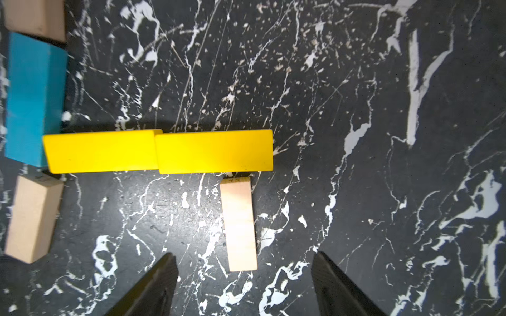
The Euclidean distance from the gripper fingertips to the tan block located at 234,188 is 2.3 inches.
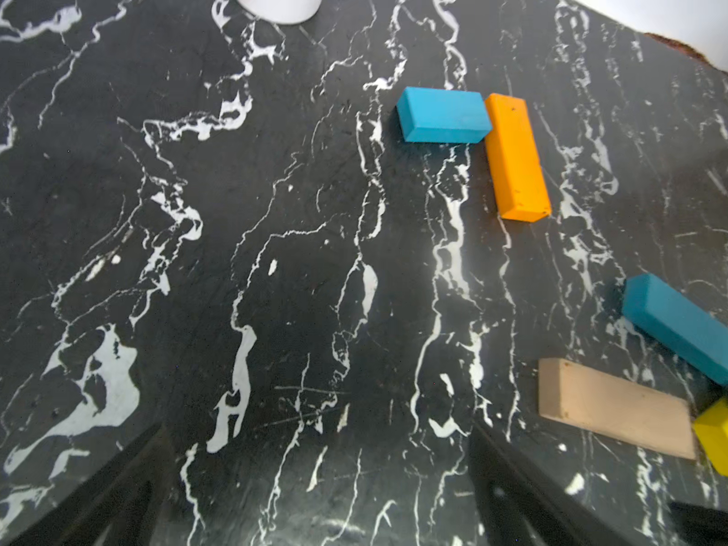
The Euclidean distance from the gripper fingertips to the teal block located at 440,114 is 7.7 inches.
